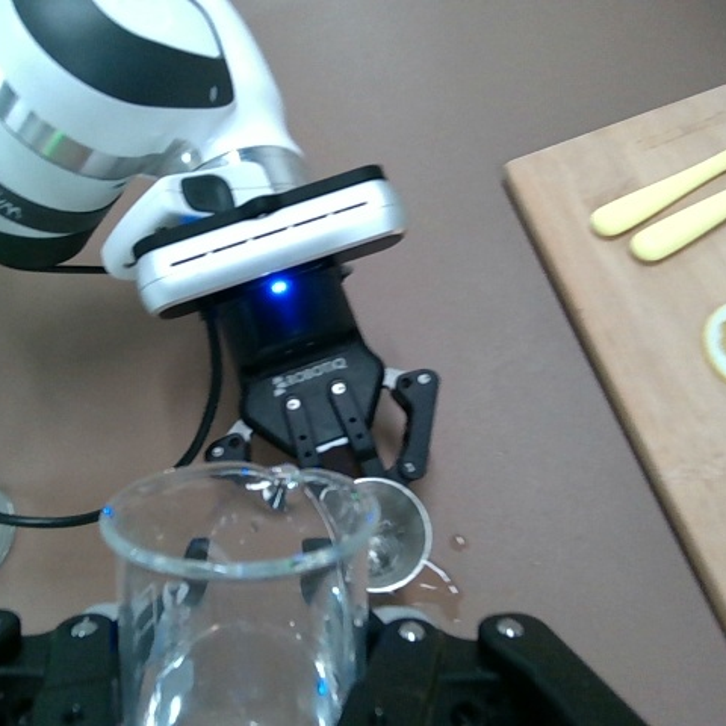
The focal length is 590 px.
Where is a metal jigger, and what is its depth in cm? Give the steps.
Pixel: (401, 540)
Endpoints: (391, 479), (403, 586)
Size in pixels = √((403 − 391)² + (586 − 479)²) = 108 px
Real size ≈ 4.7 cm
Distance = focal length × real size ÷ size in pixels = 590 × 4.7 ÷ 108 = 25.7 cm
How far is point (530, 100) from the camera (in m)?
0.46
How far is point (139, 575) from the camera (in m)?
0.11
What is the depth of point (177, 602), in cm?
10.6
